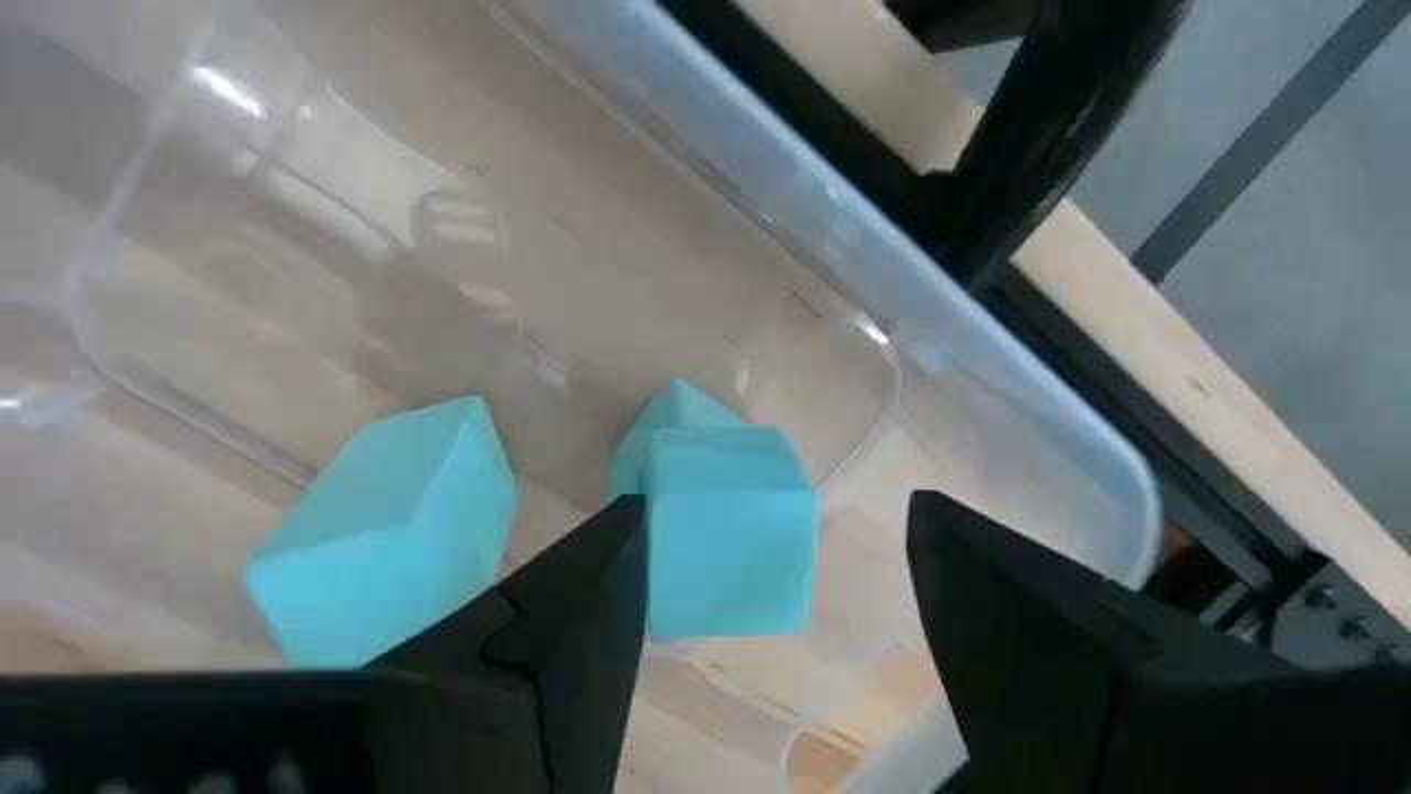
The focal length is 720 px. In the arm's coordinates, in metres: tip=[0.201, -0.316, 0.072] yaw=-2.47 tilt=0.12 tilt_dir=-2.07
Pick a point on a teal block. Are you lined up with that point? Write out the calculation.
Teal block: pixel (684, 406)
Spot straight below the gripper: (768, 474)
Error right in the image ≈ -0.012 m
Error up in the image ≈ -0.003 m
Image right, in the arm's axes = (cos(yaw), sin(yaw)) = (cos(-2.47), sin(-2.47)) = (-0.783, -0.622)
Image up, in the arm's axes = (-sin(yaw), cos(yaw)) = (0.622, -0.783)
Move = error right * image right + error up * image up = -0.012 * (-0.783, -0.622) + (-0.003) * (0.622, -0.783) = (0.008, 0.010) m
Target = tip + move = (0.201, -0.316) + (0.008, 0.010) = (0.209, -0.306) m
Length of the move = sqrt(0.008^2 + 0.010^2) = 0.013 m
Lined up (within 0.02 m)? 0.013 < 0.02, so yes
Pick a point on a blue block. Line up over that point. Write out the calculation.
Blue block: pixel (380, 554)
Spot straight below the gripper: (768, 474)
Error right in the image ≈ -0.066 m
Error up in the image ≈ -0.010 m
Image right, in the arm's axes = (cos(yaw), sin(yaw)) = (cos(-2.47), sin(-2.47)) = (-0.783, -0.622)
Image up, in the arm's axes = (-sin(yaw), cos(yaw)) = (0.622, -0.783)
Move = error right * image right + error up * image up = -0.066 * (-0.783, -0.622) + (-0.010) * (0.622, -0.783) = (0.045, 0.049) m
Target = tip + move = (0.201, -0.316) + (0.045, 0.049) = (0.246, -0.267) m
Length of the move = sqrt(0.045^2 + 0.049^2) = 0.067 m
Lined up before moving (within 0.02 m)? 0.067 >= 0.02, so no
